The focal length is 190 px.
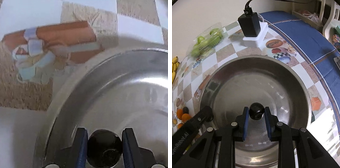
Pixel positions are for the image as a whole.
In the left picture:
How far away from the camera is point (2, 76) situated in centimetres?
15.6

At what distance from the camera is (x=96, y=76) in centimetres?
15.3

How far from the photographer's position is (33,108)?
0.510ft

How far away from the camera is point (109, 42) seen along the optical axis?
0.645 feet

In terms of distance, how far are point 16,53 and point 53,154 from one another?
0.10 metres

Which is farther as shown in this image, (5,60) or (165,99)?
(165,99)

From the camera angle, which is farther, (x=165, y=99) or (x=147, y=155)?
(x=165, y=99)

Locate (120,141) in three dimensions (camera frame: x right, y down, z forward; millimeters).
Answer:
(23, 38, 118)

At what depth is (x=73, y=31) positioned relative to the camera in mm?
188

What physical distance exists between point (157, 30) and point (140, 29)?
0.03 meters

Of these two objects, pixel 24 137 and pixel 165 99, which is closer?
pixel 24 137

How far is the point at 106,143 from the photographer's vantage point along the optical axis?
4.52 inches

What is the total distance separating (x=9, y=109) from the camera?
150 mm

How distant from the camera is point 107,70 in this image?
0.523ft

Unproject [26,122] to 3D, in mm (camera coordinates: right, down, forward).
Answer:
(-49, 32, 151)

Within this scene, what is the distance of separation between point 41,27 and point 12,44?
34 mm

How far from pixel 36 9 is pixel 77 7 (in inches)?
1.81
